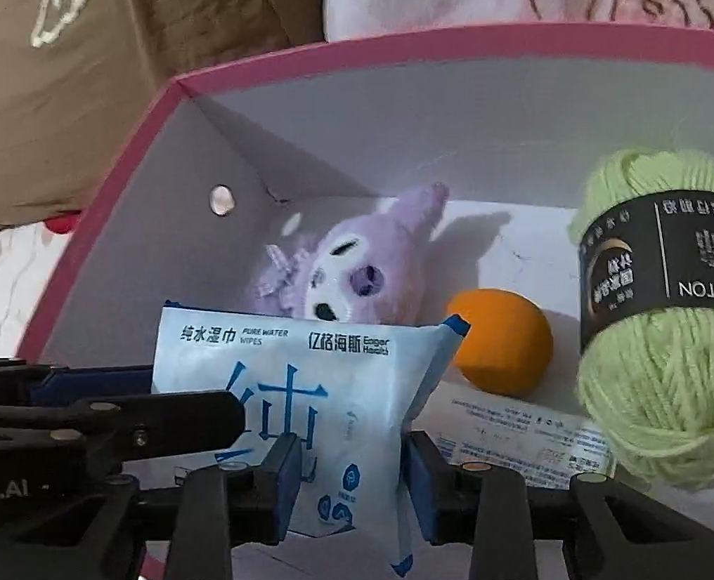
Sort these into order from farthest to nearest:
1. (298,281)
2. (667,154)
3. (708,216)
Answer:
(298,281) > (667,154) > (708,216)

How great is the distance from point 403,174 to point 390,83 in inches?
2.53

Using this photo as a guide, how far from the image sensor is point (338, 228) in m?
0.246

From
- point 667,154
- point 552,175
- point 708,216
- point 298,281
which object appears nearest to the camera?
point 708,216

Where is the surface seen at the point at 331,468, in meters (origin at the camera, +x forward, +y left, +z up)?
(0.134, 0.007, -0.047)

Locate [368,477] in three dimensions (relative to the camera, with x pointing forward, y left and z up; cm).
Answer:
(13.0, -0.3, -4.8)

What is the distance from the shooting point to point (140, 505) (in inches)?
3.22

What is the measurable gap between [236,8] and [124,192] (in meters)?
0.132

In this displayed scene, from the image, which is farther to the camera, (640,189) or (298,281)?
(298,281)

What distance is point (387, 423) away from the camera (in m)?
0.131

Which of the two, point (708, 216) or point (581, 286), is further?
point (581, 286)

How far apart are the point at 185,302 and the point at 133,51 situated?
17.5cm

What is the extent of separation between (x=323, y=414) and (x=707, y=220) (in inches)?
5.08

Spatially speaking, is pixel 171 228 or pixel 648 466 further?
pixel 171 228

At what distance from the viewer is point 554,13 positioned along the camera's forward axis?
0.588 ft

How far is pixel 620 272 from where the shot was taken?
146 mm

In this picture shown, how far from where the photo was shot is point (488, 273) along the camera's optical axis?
23.9 centimetres

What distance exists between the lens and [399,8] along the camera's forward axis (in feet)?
0.719

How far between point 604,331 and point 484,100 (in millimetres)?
103

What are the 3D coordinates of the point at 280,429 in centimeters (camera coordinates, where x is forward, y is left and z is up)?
(14.1, 2.1, -3.9)

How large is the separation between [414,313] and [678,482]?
12.8 centimetres

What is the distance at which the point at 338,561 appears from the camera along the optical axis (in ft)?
0.651

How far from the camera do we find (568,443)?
0.168 meters
